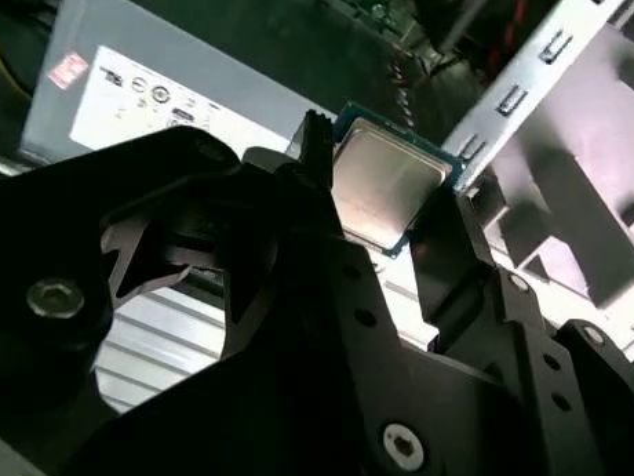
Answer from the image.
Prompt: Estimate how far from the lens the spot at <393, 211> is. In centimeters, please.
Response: Approximately 16cm

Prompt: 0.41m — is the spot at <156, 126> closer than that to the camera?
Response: Yes

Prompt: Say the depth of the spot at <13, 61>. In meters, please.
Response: Approximately 0.30m

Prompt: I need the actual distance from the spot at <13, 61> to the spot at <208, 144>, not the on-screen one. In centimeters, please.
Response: Approximately 25cm

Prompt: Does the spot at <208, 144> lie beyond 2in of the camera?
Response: Yes

